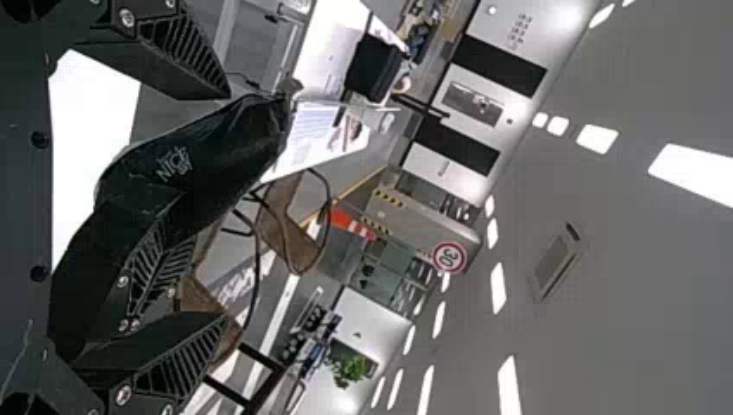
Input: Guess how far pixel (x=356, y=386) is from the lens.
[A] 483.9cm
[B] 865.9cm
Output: [B] 865.9cm
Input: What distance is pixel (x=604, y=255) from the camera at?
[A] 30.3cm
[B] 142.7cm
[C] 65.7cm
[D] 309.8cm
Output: [D] 309.8cm
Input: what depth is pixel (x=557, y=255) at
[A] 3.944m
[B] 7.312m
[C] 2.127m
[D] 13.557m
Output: [A] 3.944m
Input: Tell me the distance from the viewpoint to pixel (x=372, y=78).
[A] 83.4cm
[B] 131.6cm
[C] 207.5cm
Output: [B] 131.6cm
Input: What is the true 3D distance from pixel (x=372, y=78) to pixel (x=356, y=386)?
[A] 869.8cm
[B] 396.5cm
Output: [A] 869.8cm
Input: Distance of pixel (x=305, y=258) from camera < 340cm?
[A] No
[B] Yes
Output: [B] Yes
